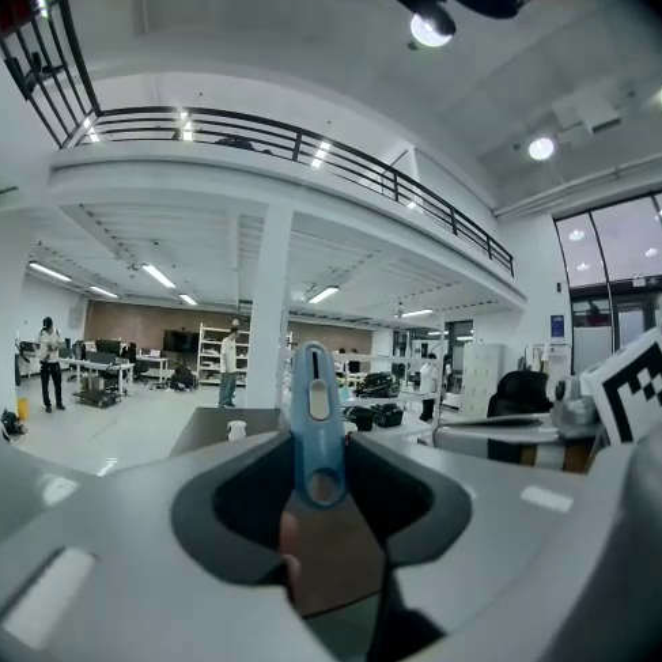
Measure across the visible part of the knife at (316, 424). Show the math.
Real span ~ 2.8 cm
Endpoints: (290, 427), (343, 423)
Apparent span = sqrt((343 - 290)**2 + (427 - 423)**2) = 53 px
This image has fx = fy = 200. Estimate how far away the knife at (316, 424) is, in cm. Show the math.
Depth = focal length * real span / apparent span = 200 * 2.8 / 53 = 10.6 cm
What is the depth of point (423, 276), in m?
3.177
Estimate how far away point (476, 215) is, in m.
3.228
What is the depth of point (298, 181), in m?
1.454
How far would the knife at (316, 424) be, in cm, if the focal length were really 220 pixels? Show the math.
Depth = focal length * real span / apparent span = 220 * 2.8 / 53 = 11.6 cm
